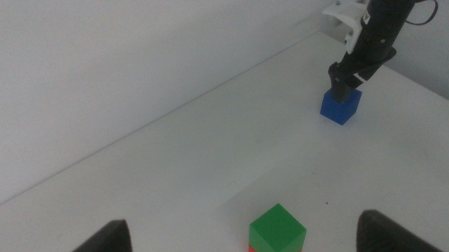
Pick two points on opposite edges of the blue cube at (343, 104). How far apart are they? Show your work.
Actual span ≈ 6.8 cm
Opposite edges: (322, 98), (356, 109)
Span in the image = √((356 - 322)² + (109 - 98)²) = 36 px
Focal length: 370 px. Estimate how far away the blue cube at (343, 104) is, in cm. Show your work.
Distance = focal length · actual span / span in the image = 370 · 6.8 / 36 = 69.9 cm
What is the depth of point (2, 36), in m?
0.466
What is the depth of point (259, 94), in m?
0.790
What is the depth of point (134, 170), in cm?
66.3
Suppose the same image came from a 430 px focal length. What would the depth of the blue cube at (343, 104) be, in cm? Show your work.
Distance = focal length · actual span / span in the image = 430 · 6.8 / 36 = 81.2 cm
